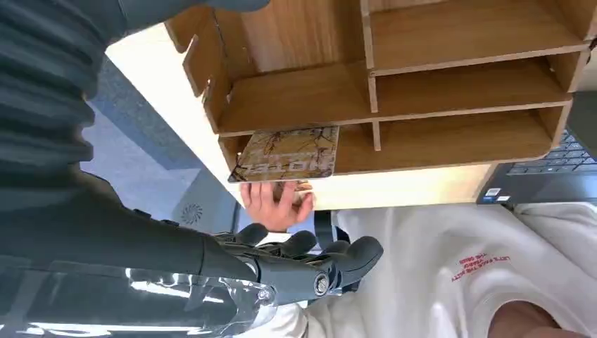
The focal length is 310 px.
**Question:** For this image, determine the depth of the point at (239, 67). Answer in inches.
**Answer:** Roughly 8.8 inches from the viewpoint.

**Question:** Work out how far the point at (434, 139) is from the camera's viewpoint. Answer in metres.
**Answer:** Somewhere near 0.195 metres.

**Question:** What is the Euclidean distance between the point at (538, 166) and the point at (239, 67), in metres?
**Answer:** roughly 0.411 metres

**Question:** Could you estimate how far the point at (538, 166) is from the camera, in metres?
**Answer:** Roughly 0.402 metres.

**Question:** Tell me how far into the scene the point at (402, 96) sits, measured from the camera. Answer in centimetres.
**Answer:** Roughly 18.2 centimetres.

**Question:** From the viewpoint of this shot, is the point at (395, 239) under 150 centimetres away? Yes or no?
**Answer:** yes

